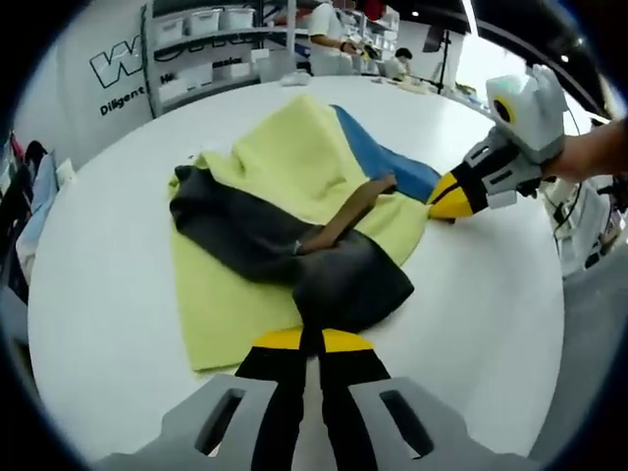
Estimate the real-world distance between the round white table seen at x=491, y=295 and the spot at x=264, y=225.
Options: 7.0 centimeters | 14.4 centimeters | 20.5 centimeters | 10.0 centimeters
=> 20.5 centimeters
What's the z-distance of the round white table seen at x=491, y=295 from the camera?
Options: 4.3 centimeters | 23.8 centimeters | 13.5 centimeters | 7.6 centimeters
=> 13.5 centimeters
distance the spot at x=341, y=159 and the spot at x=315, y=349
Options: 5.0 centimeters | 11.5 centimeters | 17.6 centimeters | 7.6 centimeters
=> 17.6 centimeters
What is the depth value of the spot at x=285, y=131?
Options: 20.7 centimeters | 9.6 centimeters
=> 20.7 centimeters
